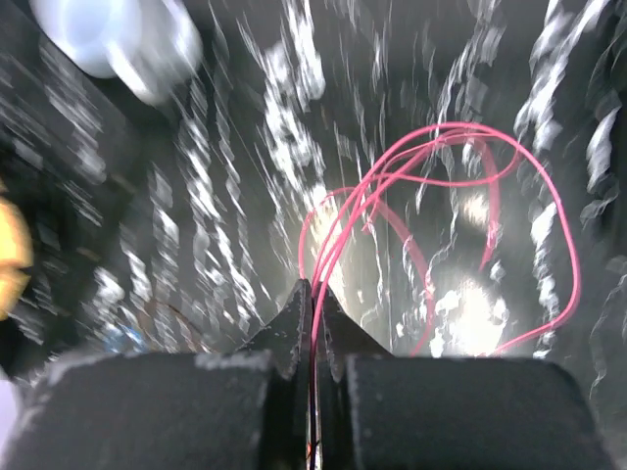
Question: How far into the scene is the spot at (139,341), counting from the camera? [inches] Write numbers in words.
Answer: nineteen inches

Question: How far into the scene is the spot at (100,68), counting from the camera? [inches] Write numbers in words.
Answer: twelve inches

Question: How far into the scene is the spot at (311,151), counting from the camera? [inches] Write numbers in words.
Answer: fourteen inches

